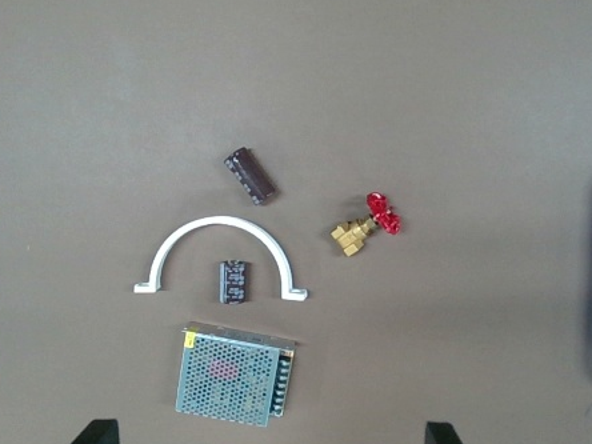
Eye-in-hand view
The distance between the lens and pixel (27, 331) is 62.9 cm.
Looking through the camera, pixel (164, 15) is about 59.0 cm away.
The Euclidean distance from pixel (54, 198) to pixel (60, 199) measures 0.8 cm.
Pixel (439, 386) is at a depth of 60.9 cm.
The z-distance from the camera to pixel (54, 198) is 61.4 cm.
